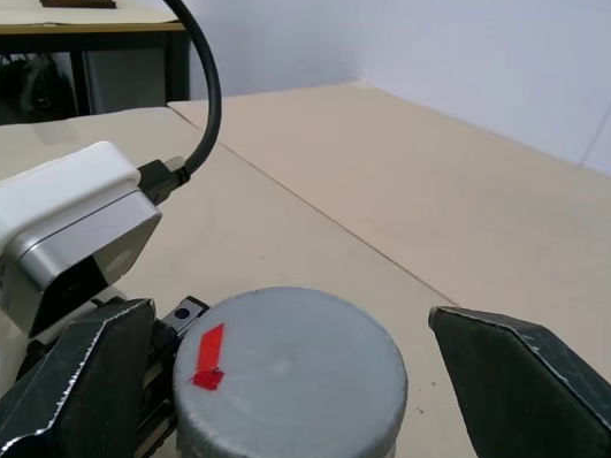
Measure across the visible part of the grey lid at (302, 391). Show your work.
Real span: about 4.9 cm
Edge pixels: (175, 391), (406, 391)
Apparent span = 406 - 175 = 231 px
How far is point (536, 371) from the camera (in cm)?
6.8
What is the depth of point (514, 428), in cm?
7.3
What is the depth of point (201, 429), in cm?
8.5
